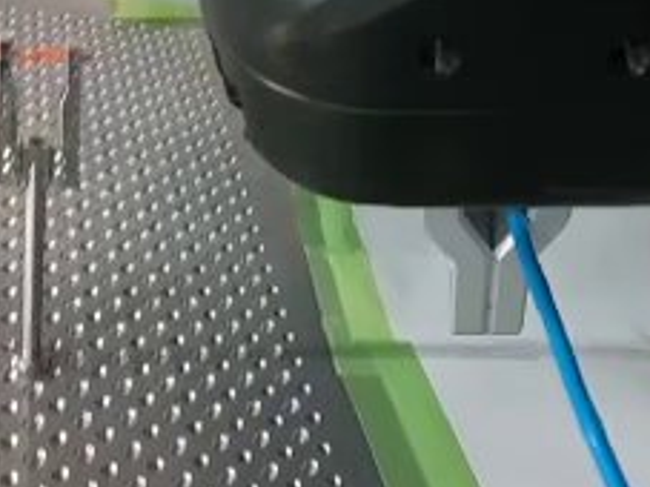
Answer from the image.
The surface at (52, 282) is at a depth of 48.9 centimetres.
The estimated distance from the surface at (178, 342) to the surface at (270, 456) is 8.9 centimetres.
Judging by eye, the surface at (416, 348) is 50.9 centimetres from the camera.
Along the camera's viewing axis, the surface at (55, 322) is 46.8 centimetres out.
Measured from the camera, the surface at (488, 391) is 49.2 centimetres away.
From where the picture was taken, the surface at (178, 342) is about 47.5 centimetres away.
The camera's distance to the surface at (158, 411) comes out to 43.1 centimetres.
